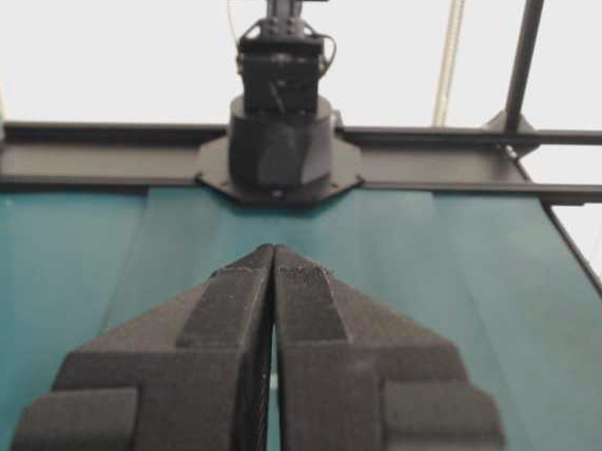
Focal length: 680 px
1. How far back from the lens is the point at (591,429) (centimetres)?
36.0
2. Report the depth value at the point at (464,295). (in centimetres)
46.2
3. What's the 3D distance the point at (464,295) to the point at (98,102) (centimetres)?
58.7
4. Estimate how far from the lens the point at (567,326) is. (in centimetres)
43.6
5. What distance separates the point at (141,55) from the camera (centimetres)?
83.6
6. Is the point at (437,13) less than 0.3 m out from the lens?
no
